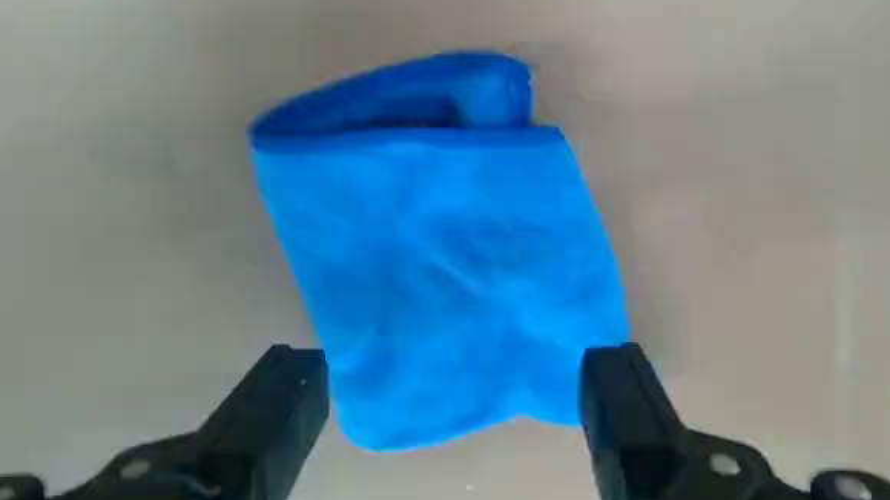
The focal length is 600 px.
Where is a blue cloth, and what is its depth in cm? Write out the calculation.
Location: (438, 224)
Endpoints: (305, 303), (593, 206)
Size in the image = √((593 − 305)² + (303 − 206)²) = 304 px
Actual size ≈ 11.0 cm
Distance from the camera = focal length × actual size ÷ size in the image = 600 × 11.0 ÷ 304 = 21.7 cm
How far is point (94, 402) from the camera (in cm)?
27.3
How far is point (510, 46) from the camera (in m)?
0.217
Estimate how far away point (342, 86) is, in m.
0.207
